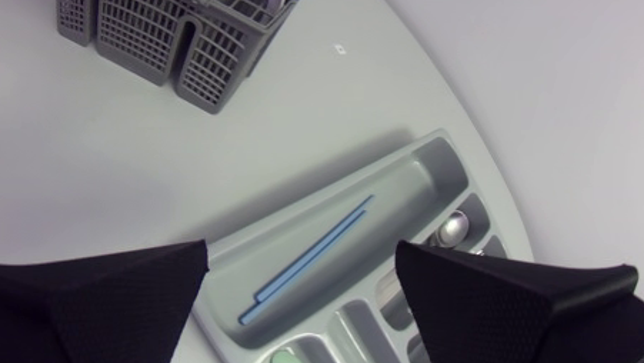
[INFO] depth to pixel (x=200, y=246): 10 cm
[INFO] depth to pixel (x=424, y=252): 9 cm
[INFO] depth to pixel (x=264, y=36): 22 cm
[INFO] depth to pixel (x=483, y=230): 39 cm
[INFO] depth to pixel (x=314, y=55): 42 cm
